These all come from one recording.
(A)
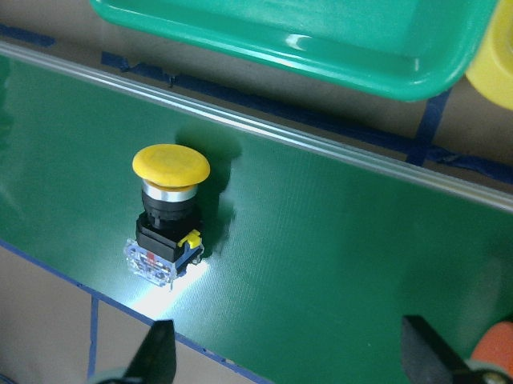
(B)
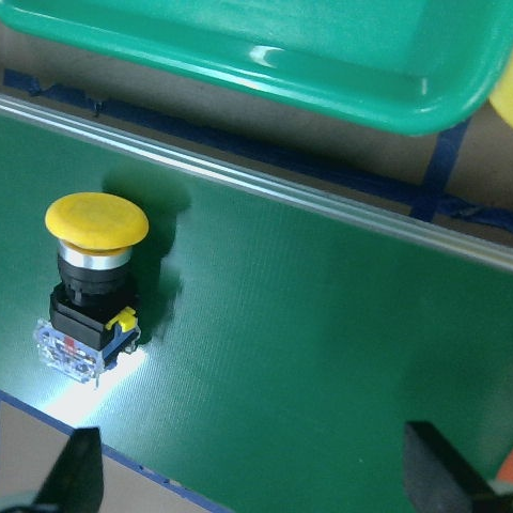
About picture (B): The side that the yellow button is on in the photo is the left.
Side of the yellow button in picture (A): left.
